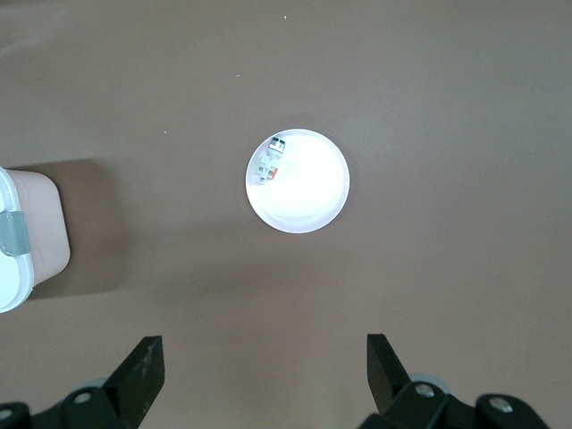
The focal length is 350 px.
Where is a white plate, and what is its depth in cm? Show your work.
Location: (308, 201)
Edge pixels: (245, 181), (349, 181)
Size in the image = 349 - 245 = 104 px
Actual size ~ 18.6 cm
Depth = focal length * actual size / size in the image = 350 * 18.6 / 104 = 62.6 cm
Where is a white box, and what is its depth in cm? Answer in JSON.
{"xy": [22, 242], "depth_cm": 50.6}
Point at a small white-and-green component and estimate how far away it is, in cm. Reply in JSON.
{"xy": [270, 161], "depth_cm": 59.4}
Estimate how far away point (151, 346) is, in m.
0.138
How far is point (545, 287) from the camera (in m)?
0.636
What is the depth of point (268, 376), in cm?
68.1
